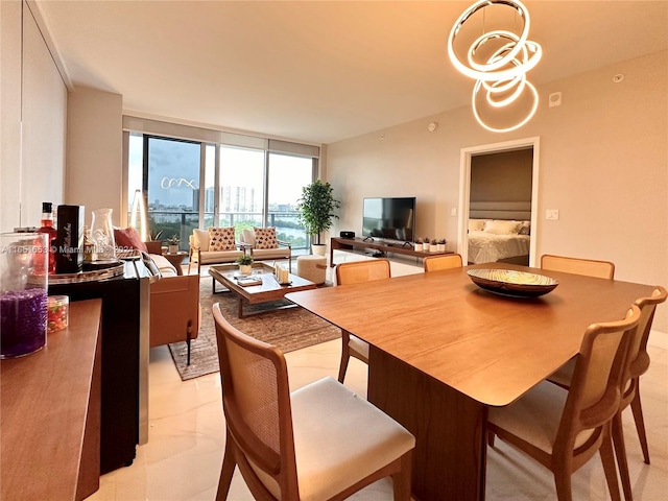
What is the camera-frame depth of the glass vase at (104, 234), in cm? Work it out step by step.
Edges: (99, 208), (104, 261)
Real size across the line of sight ~ 25.2 cm
Apparent size = sqrt((104 - 99)**2 + (261 - 208)**2) = 53 px
Focal length ~ 320 px
Distance = focal length * real size / apparent size = 320 * 25.2 / 53 = 152.2 cm
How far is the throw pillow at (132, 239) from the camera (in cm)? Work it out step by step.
Edges: (114, 228), (147, 252)
Real size across the line of sight ~ 44.2 cm
Apparent size = sqrt((147 - 114)**2 + (252 - 228)**2) = 41 px
Distance = focal length * real size / apparent size = 320 * 44.2 / 41 = 345.0 cm
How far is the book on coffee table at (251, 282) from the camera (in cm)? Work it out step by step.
Edges: (237, 282), (262, 280)
Real size across the line of sight ~ 27.6 cm
Apparent size = sqrt((262 - 237)**2 + (282 - 280)**2) = 25 px
Distance = focal length * real size / apparent size = 320 * 27.6 / 25 = 353.3 cm
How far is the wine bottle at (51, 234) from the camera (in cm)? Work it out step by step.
Edges: (43, 202), (53, 273)
Real size across the line of sight ~ 29.2 cm
Apparent size = sqrt((53 - 43)**2 + (273 - 202)**2) = 72 px
Distance = focal length * real size / apparent size = 320 * 29.2 / 72 = 129.8 cm
